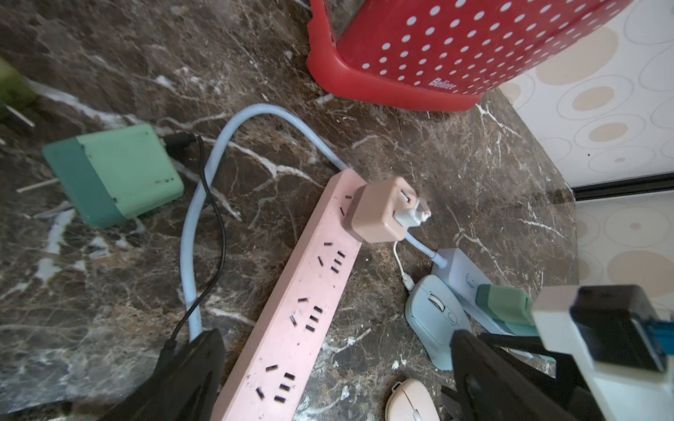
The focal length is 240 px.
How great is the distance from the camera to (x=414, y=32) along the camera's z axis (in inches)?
6.75

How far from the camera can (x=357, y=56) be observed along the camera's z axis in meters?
0.191

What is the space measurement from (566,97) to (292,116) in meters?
0.616

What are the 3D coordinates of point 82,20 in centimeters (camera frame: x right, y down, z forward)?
(-15.1, -10.8, 14.2)

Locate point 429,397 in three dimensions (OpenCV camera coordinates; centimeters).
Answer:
(9.6, 17.5, 23.5)

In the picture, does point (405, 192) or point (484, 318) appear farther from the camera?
point (484, 318)

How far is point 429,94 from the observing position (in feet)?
0.861

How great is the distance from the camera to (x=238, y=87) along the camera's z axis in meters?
0.188

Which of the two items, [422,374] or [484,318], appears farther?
[484,318]

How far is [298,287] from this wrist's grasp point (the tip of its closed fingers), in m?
0.075

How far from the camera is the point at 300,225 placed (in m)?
0.203

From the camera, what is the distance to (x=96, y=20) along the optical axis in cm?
14.5

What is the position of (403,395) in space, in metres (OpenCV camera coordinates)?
(0.066, 0.163, 0.222)

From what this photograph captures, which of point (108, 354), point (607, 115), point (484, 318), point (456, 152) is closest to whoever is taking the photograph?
point (108, 354)

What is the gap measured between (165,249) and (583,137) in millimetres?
827

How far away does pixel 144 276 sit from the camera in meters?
0.143

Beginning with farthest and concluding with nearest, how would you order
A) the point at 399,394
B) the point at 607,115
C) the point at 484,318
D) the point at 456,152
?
the point at 607,115 > the point at 456,152 > the point at 484,318 > the point at 399,394

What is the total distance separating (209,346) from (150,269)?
90 mm

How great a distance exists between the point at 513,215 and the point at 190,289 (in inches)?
20.03

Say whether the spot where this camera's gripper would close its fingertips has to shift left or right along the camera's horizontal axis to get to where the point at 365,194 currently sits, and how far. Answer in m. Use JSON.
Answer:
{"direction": "right", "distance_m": 0.025}

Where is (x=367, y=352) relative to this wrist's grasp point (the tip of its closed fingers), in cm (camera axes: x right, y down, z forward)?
(3.1, 7.5, 12.8)

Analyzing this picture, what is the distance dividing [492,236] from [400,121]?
0.794 feet

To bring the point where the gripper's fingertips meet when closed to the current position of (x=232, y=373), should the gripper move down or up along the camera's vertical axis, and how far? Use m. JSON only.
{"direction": "down", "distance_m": 0.046}

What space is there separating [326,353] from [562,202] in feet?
2.358

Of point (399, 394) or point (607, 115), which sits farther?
point (607, 115)

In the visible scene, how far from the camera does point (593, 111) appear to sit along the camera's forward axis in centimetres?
49.9

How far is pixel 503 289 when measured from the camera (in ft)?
0.867
